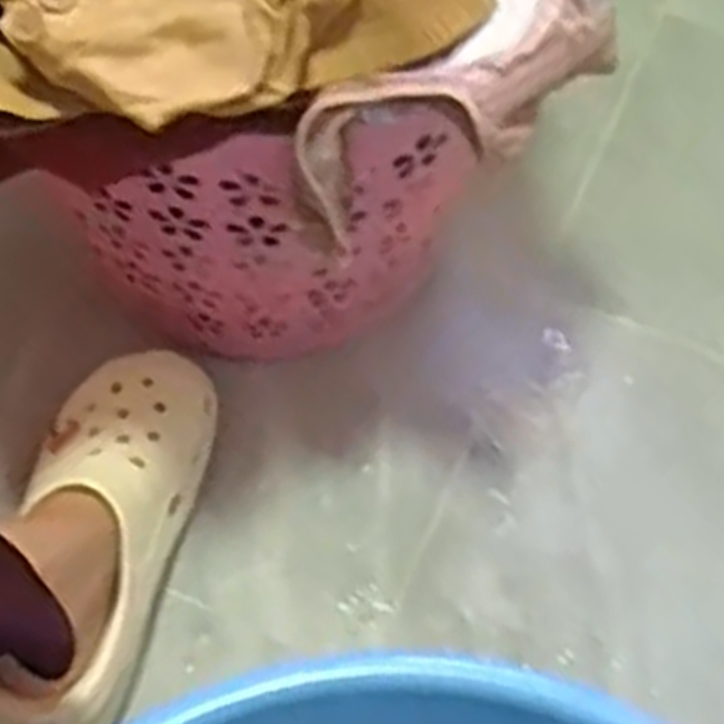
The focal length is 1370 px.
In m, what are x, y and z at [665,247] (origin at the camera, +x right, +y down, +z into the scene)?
(0.215, -0.082, 0.984)

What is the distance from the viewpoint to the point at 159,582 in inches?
32.37

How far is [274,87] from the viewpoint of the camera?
64.2cm

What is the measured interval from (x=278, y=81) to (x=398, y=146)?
0.324 ft

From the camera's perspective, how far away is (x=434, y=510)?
0.885 m

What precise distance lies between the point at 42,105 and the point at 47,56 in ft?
0.117

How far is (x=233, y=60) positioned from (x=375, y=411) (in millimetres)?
349

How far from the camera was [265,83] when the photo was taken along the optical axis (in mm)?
638

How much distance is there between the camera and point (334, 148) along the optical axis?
0.670 meters

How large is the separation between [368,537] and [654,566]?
0.179 meters

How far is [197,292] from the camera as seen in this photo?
2.768ft

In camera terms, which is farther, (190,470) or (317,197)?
(190,470)

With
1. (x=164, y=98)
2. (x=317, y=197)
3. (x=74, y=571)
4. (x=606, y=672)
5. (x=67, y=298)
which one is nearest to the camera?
(x=164, y=98)

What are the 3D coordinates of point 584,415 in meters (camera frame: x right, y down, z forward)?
(0.146, 0.034, 0.921)

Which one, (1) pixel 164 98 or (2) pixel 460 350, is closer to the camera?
(1) pixel 164 98

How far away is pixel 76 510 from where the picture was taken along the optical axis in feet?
2.558

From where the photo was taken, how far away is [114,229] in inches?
31.44

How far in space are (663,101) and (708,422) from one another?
0.271 meters

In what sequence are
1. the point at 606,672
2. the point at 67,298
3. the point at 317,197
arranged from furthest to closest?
the point at 67,298 > the point at 606,672 > the point at 317,197

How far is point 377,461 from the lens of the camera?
35.17 inches

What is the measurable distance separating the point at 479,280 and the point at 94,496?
1.037 feet

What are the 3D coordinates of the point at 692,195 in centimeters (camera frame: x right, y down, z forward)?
(23.9, -12.1, 100.2)
